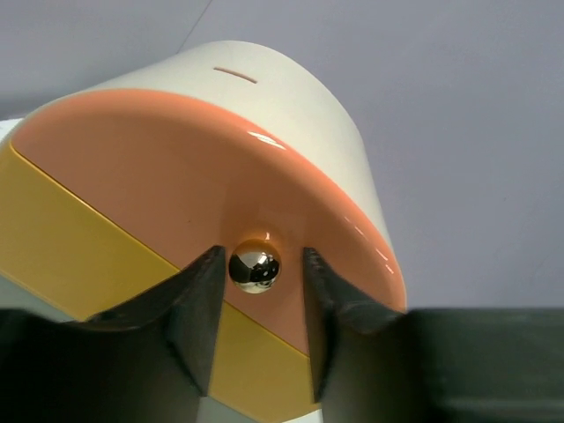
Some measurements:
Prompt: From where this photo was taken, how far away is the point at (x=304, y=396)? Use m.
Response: 0.211 metres

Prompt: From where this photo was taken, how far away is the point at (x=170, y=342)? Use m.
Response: 0.073 metres

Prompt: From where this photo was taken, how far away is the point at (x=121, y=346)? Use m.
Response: 0.051 metres

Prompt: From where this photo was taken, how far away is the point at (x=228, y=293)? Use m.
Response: 0.167 metres

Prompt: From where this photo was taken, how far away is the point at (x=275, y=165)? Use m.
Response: 0.132 metres

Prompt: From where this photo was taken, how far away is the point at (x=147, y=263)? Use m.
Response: 0.163 metres

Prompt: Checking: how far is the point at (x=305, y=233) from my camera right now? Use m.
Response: 0.145 metres

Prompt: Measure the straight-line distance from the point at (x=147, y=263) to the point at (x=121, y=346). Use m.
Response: 0.118 metres

